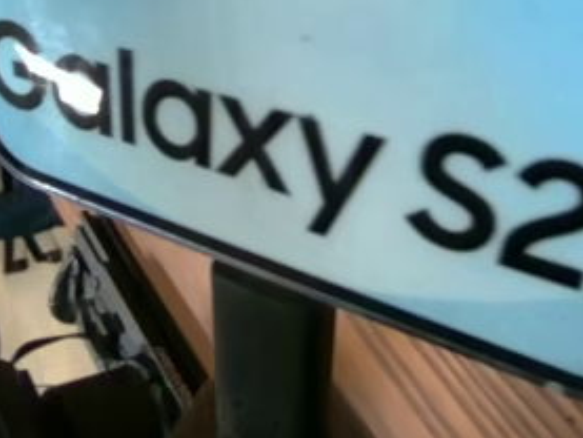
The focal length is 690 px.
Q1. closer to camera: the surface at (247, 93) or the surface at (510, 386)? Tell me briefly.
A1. The surface at (247, 93) is closest.

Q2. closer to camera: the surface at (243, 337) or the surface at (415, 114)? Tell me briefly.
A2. The surface at (415, 114) is closest.

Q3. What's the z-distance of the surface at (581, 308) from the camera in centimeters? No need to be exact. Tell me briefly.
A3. Looks like 5 cm.

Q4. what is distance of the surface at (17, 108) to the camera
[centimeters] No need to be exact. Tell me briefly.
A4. Around 6 cm.

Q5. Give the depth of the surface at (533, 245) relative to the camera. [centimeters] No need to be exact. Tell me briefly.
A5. 5 cm, roughly.

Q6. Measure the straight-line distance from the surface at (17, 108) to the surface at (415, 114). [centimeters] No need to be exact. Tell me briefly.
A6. 4 cm or so.

